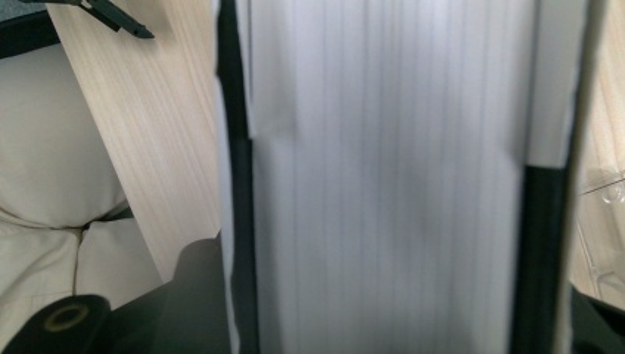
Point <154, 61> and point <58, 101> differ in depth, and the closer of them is point <154, 61>.
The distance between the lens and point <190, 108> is 9.5 inches.
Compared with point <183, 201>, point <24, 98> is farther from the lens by 2.1 inches.
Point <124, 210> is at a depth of 15.1 inches.
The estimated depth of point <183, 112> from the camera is 9.5 inches.
